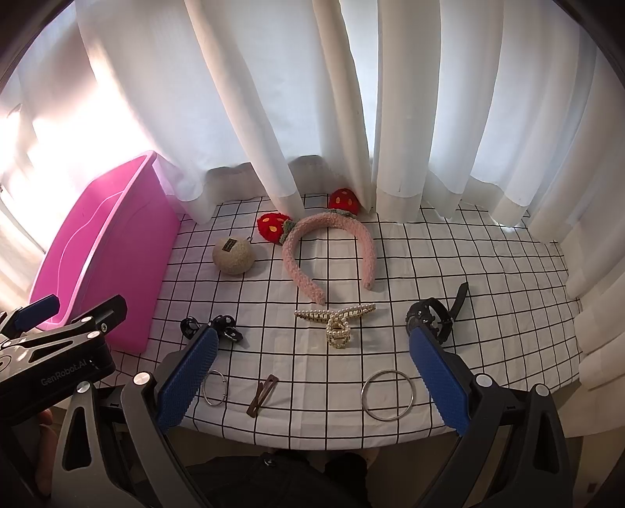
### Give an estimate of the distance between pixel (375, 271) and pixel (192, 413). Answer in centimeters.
34.8 centimeters

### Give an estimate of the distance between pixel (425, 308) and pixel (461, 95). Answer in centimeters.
30.6 centimeters

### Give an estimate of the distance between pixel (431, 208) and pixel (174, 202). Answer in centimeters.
53.5 centimeters

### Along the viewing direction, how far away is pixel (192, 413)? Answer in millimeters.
269 millimeters

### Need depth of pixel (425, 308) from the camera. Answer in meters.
0.281 meters

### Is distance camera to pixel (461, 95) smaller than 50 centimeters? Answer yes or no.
Yes

